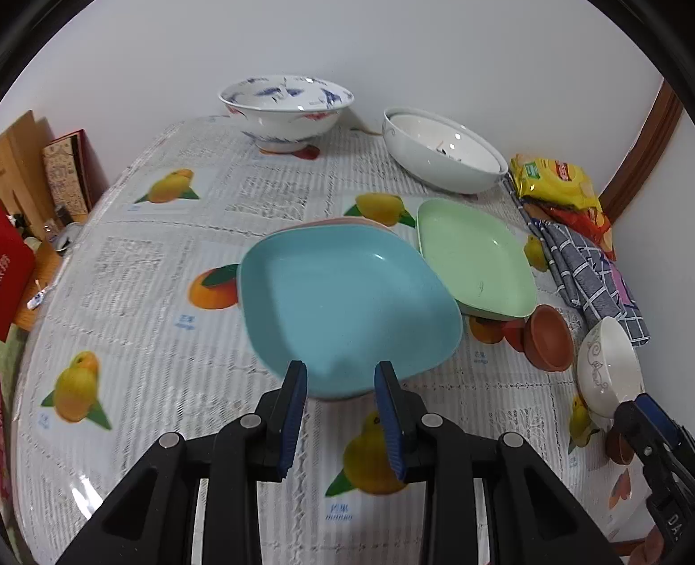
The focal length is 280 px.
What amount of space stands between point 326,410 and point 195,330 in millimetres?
112

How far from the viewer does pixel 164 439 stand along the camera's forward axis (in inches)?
2.31

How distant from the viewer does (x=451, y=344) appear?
0.17 m

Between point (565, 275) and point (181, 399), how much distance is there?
0.45 m

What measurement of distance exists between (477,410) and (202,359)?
216 millimetres

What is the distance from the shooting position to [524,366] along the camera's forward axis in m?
0.22

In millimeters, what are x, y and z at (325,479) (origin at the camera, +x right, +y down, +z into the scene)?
(-13, 124, 142)

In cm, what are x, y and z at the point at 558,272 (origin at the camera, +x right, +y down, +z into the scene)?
(30.0, -1.9, 30.7)

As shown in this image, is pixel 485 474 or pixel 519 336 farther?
pixel 519 336

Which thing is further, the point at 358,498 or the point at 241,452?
the point at 358,498

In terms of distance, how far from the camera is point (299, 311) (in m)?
0.19

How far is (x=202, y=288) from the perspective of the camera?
0.20m

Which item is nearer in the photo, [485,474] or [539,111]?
[485,474]

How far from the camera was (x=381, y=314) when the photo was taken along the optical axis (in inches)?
7.97

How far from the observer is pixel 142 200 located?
243 mm

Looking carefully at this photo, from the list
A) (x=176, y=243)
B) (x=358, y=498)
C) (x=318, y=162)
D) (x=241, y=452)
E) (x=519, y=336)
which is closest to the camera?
(x=241, y=452)

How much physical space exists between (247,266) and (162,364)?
9.7 centimetres

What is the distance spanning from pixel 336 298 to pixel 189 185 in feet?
0.73

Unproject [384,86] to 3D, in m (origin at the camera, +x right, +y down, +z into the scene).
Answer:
(0.064, -0.329, 0.372)

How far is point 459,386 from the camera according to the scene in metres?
0.20

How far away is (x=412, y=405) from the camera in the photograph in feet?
0.27

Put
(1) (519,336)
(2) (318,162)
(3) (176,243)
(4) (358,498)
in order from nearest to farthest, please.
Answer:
(4) (358,498) → (3) (176,243) → (1) (519,336) → (2) (318,162)

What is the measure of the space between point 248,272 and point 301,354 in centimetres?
6.8
